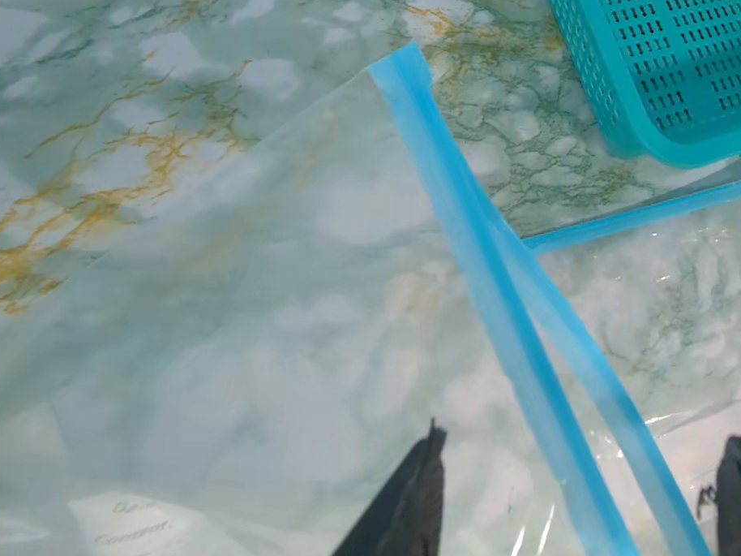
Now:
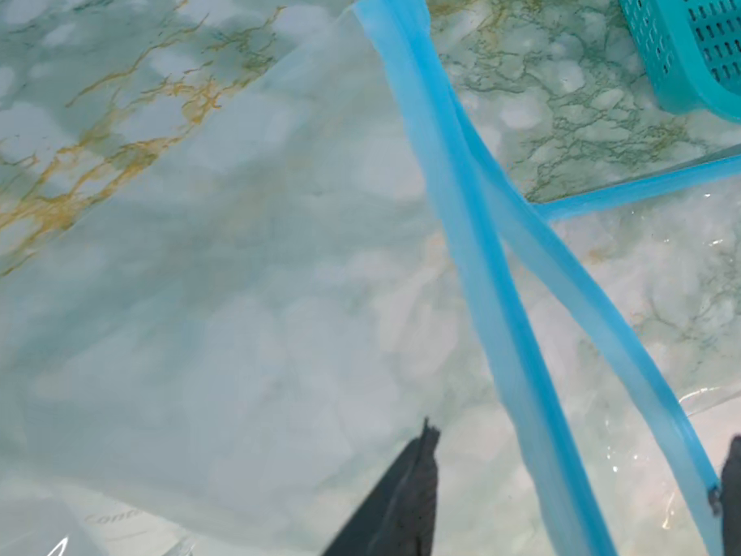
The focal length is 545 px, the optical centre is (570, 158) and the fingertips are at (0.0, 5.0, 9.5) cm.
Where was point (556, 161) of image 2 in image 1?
[514, 204]
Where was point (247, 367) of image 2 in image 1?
[206, 413]
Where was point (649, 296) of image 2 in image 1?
[602, 331]
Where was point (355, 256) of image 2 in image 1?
[315, 300]
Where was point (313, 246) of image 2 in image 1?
[273, 292]
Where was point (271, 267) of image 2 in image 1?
[230, 314]
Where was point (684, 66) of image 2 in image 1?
[629, 116]
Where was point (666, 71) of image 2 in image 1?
[614, 120]
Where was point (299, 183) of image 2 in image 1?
[262, 230]
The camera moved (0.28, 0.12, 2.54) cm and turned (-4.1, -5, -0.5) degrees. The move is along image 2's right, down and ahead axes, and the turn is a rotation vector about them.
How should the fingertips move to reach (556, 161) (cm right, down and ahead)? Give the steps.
Same point in image 1: (514, 204)
Lens distortion: small
Corrected for the turn = (514, 204) rotated by (4.1, 5, 0.5) degrees = (562, 164)
Parallax in x = 562 - 556 = 6 px, too small to triangulate
Estimated depth ≈ 34.7 cm
Right of the camera = (x - centre x) · depth / focal length = (556 - 570) · 34.7 / 545 = -0.9 cm
Down from the camera = (y - centre y) · depth / focal length = (161 - 158) · 34.7 / 545 = 0.2 cm
From the fingertips = (right, down, depth) - fingertips = (-0.9, 0.2, 34.7) - (0.0, 5.0, 9.5) = (-0.9, -4.8, 25.2) cm
Would the fingertips close on that exact spot? no
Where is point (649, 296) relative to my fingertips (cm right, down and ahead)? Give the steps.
Same point in image 1: (602, 331)
Lens distortion: small
Corrected for the turn = (602, 331) rotated by (4.1, 5, 0.5) degrees = (648, 291)
Parallax in y = 291 - 296 = -5 px, too small to triangulate
Estimated depth ≈ 33.9 cm
Right of the camera ≈ 4.9 cm
Down from the camera ≈ 8.1 cm
From the fingertips = (right, down, depth) - fingertips = (4.9, 8.1, 33.9) - (0.0, 5.0, 9.5) = (4.9, 3.1, 24.4) cm
Would the fingertips close on that exact spot? no
